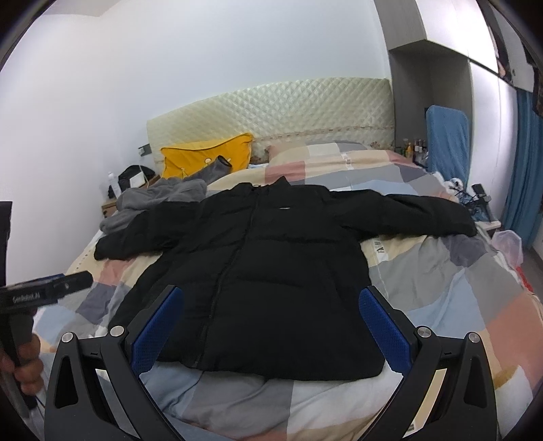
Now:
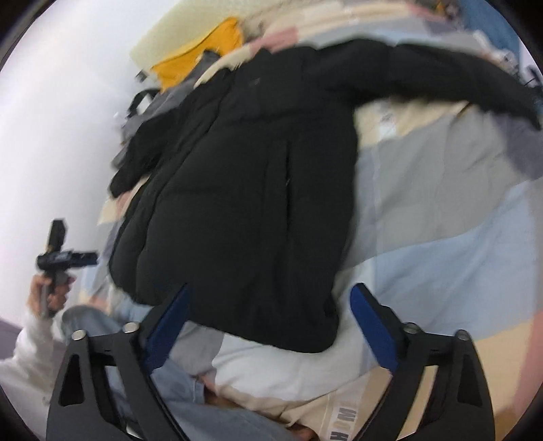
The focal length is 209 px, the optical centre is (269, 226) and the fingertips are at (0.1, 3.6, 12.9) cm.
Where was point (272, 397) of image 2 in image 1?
[351, 420]
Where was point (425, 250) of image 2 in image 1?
[414, 313]
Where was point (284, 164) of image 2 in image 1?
[330, 274]
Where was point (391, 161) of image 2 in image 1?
[388, 273]
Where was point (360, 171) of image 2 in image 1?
[373, 279]
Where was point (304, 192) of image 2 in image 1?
[351, 290]
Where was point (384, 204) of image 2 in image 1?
[390, 294]
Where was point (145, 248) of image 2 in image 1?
[217, 318]
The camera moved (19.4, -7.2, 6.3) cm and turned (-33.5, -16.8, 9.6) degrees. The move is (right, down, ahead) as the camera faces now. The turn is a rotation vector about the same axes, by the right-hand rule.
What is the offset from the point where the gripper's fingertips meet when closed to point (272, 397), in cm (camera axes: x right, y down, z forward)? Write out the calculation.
Same point in image 1: (351, 420)
Lens distortion: too large to triangulate
Depth: about 16.0 cm
Right of the camera: about 0.2 cm
Down from the camera: about 17.5 cm
From the fingertips = (right, down, depth) - fingertips = (0.2, 17.5, 16.0) - (0.1, 3.6, 12.9) = (0.1, 13.9, 3.1) cm
Is that point where the fingertips would close? no
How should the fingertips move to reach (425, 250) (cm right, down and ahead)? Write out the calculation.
Same point in image 1: (414, 313)
Lens distortion: too large to triangulate
Depth: about 15.8 cm
Right of the camera: about 14.9 cm
Down from the camera: about 2.3 cm
From the fingertips = (right, down, depth) - fingertips = (14.9, 2.3, 15.8) - (0.1, 3.6, 12.9) = (14.8, -1.3, 2.9) cm
Is that point where the fingertips would close? no
